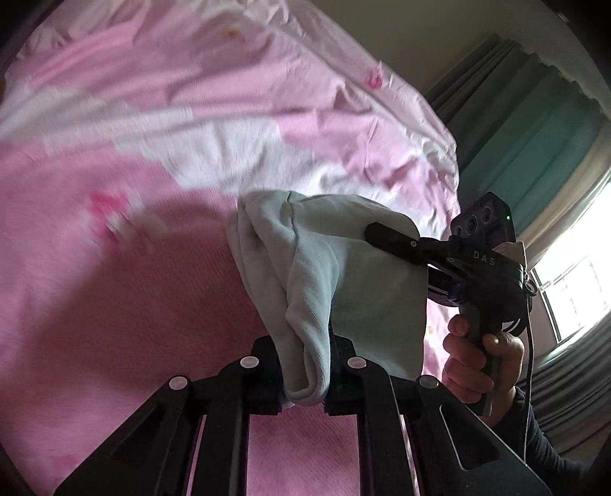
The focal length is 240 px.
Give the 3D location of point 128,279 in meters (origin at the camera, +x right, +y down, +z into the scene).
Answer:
(-0.105, 0.012, 0.113)

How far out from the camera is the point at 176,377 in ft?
0.219

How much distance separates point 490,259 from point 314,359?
13.9 cm

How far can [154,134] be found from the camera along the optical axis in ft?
0.540

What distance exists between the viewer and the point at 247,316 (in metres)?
0.148

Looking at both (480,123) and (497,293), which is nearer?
(497,293)

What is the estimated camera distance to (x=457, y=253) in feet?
0.438

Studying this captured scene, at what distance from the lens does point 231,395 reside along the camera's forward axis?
61 mm

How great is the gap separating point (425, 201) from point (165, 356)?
0.535m

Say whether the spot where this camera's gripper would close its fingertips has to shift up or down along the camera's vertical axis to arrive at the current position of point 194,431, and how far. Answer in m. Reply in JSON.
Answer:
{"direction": "down", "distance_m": 0.020}

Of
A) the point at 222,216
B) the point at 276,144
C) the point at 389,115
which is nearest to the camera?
the point at 222,216

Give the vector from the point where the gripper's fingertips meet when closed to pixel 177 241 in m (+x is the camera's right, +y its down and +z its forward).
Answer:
(-0.090, -0.048, 0.022)

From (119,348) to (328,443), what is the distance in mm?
143

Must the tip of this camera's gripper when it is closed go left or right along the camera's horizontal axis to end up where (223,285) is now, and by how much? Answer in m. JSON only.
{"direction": "left", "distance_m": 0.053}

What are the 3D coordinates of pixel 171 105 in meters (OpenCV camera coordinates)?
(-0.154, -0.180, 0.200)

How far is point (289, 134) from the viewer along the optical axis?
0.958ft

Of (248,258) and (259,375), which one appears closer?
(259,375)

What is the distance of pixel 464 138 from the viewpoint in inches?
55.44

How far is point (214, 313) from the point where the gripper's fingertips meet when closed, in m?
0.055

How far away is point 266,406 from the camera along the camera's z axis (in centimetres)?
6.5

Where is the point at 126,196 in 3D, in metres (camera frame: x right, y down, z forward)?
(-0.130, -0.047, 0.135)

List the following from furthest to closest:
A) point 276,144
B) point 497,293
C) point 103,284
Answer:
point 276,144
point 497,293
point 103,284

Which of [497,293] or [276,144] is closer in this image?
[497,293]

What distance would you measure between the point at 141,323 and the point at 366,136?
478 mm

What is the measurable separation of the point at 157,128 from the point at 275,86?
23.5cm

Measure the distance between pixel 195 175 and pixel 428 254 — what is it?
0.680 ft

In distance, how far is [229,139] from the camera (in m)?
0.223
